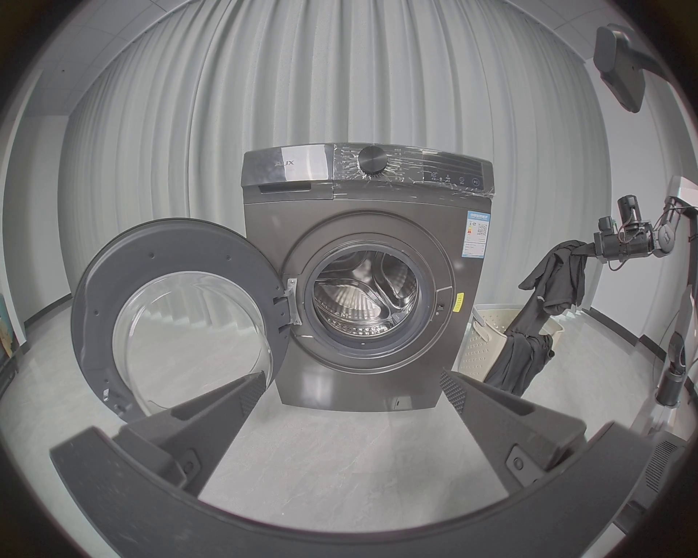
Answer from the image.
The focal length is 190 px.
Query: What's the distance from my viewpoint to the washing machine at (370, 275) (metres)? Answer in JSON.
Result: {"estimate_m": 0.750}
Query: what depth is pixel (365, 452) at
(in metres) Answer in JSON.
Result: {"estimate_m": 0.476}
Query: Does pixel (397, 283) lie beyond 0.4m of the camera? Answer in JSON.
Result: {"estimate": true}
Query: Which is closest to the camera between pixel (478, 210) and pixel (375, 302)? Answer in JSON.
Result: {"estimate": "pixel (478, 210)"}
